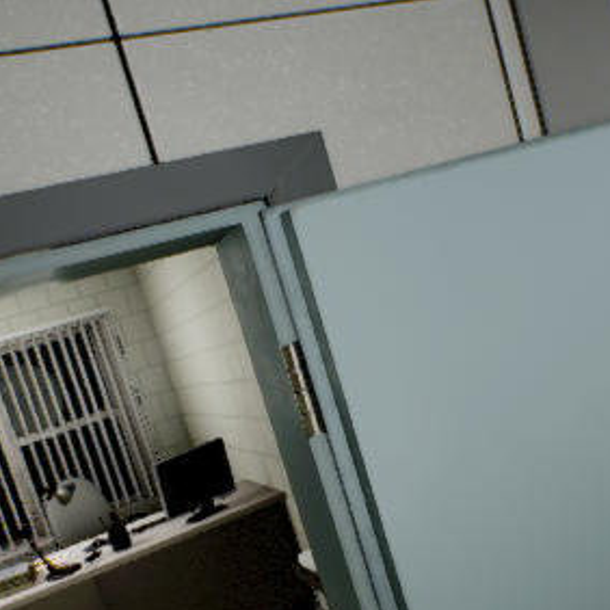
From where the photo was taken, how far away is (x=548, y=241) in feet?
4.70

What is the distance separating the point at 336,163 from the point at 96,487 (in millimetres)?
4550

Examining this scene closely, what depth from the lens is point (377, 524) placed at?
1.29 m

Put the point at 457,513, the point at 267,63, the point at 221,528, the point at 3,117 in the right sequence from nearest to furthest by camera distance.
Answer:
the point at 3,117 → the point at 457,513 → the point at 267,63 → the point at 221,528

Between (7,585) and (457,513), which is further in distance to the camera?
(7,585)

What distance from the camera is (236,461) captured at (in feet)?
16.4

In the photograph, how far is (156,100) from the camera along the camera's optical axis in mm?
1312

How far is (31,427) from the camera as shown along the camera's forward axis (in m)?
5.88

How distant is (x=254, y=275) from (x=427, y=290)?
1.09 feet

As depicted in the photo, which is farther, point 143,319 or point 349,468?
point 143,319

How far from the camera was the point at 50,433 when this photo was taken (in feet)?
19.2

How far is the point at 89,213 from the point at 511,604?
1.09m

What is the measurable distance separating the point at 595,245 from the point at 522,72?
1.45ft

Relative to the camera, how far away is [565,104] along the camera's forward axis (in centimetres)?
165

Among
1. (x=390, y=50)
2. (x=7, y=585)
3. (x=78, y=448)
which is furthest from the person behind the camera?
(x=78, y=448)

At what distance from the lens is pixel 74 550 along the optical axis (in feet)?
13.9

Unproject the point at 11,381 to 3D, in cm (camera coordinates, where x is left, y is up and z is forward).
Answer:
(253, -69, 588)

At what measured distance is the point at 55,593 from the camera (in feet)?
11.9

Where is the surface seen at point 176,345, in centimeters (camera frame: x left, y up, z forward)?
(106, -36, 568)

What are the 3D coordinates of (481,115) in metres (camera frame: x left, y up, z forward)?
(-0.38, 0.39, 1.59)

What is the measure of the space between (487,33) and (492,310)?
2.09 ft

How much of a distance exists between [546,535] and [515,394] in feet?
0.97

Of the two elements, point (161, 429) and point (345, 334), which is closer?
point (345, 334)
